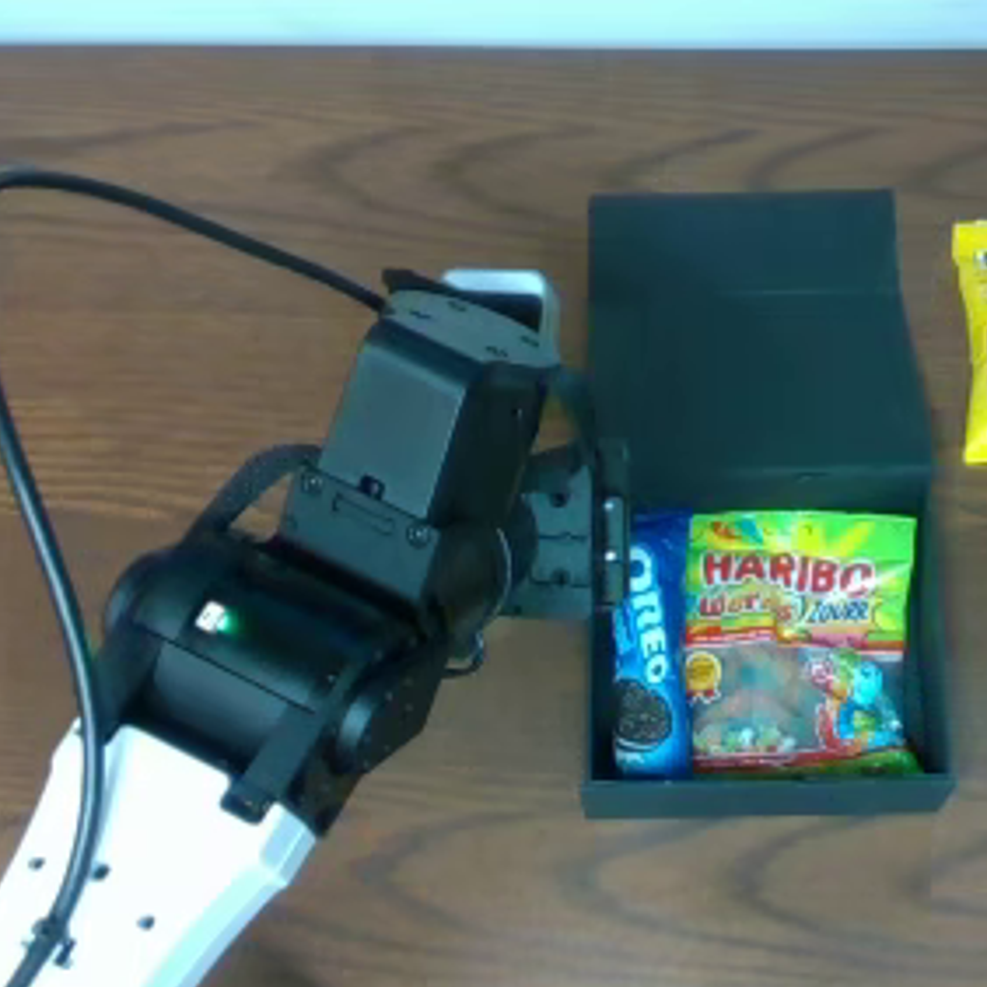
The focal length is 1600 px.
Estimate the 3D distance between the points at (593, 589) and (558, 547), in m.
0.021
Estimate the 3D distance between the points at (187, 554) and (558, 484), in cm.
17.4
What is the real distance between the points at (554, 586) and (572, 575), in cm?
0.8
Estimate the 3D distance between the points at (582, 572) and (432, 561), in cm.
13.2
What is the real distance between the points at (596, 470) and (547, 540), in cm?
3.4
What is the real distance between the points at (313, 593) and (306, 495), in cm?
4.2
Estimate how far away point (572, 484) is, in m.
0.595
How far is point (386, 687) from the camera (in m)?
0.448
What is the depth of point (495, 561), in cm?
55.4
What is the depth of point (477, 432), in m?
0.485
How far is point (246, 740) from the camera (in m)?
0.430
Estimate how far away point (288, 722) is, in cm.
43.2
